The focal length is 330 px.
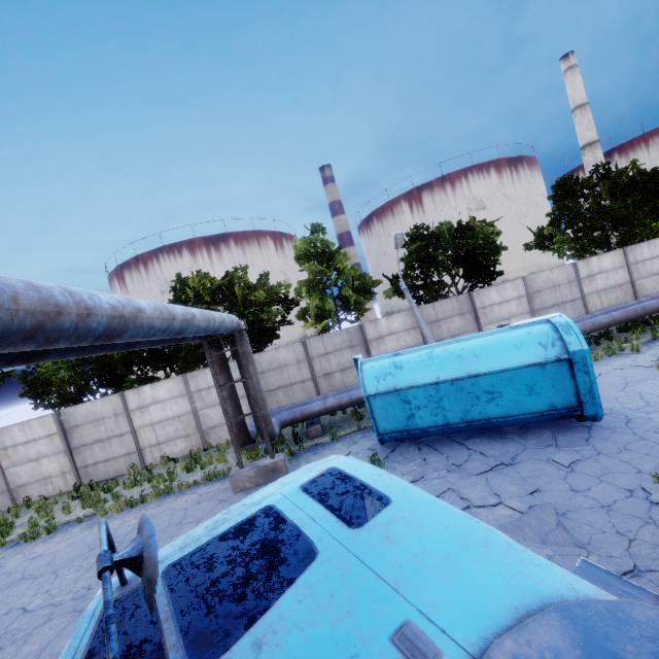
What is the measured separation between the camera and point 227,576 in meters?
2.42

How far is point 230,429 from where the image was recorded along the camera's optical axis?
10.3 m

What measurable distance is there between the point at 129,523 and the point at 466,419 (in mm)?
10584

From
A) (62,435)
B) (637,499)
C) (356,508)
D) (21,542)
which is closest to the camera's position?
(356,508)

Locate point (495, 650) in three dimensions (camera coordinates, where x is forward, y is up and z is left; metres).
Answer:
(1.15, -1.12, -0.58)

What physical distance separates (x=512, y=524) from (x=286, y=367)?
11408 millimetres

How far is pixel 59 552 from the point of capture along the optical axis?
9594 mm

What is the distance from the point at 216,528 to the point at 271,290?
59.3 feet

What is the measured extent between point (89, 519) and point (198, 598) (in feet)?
41.3

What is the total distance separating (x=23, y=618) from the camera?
7.09 meters

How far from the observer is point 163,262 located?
75.6 m

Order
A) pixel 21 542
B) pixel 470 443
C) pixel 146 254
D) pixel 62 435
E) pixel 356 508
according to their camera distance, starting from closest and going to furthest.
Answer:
pixel 356 508 < pixel 470 443 < pixel 21 542 < pixel 62 435 < pixel 146 254

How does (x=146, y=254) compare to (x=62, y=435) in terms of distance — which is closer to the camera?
(x=62, y=435)

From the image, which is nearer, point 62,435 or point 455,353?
point 455,353

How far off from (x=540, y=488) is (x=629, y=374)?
7.12 meters

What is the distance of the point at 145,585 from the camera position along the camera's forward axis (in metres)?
1.32

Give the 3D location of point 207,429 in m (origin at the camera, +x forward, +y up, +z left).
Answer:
(15.58, -4.75, 5.77)

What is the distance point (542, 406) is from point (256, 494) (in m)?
8.24

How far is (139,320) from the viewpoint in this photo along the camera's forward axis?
158 inches

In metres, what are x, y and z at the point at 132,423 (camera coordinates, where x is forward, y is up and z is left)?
(15.24, -4.36, 9.12)

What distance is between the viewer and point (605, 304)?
56.4 ft

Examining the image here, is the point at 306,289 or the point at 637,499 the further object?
the point at 306,289

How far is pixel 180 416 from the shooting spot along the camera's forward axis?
50.8 feet
